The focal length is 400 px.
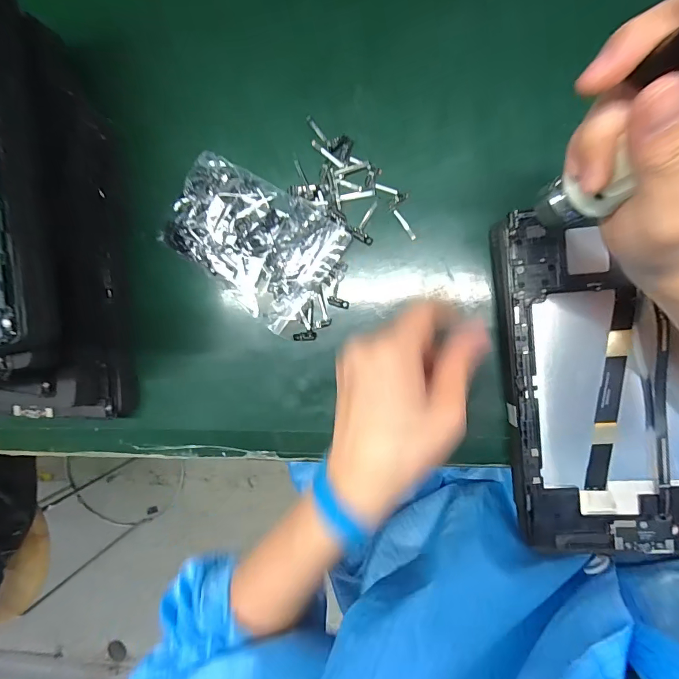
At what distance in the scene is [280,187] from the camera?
12.95 inches

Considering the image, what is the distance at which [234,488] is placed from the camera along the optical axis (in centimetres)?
119.3

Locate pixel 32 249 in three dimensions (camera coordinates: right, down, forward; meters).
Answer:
(-0.184, -0.054, 0.241)

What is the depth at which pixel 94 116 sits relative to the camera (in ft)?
1.060

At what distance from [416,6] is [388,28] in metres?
0.025

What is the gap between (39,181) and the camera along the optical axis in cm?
25.9

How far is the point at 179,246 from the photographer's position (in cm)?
33.9

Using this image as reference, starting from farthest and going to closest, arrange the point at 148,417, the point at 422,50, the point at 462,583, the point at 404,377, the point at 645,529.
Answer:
the point at 148,417 > the point at 422,50 > the point at 645,529 > the point at 462,583 > the point at 404,377

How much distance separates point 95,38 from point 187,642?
45.1 centimetres

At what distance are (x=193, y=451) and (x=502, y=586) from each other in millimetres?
262

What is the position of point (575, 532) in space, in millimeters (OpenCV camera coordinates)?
(167, 137, 286)

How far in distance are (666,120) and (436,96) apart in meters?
0.212

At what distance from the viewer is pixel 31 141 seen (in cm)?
25.7

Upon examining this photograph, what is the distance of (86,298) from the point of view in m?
0.316

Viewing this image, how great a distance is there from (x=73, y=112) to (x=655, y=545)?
52.0 cm

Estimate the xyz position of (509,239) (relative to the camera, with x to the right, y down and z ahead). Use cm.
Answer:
(12.2, -7.2, 29.0)

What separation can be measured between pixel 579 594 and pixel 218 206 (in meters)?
0.366

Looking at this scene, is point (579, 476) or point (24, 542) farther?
point (24, 542)

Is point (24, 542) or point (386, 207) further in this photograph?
point (24, 542)

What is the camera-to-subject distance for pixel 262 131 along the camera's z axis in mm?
334

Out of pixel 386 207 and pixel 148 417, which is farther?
pixel 148 417

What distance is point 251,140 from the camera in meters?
0.336

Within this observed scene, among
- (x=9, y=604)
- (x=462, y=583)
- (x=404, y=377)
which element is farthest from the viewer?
(x=9, y=604)
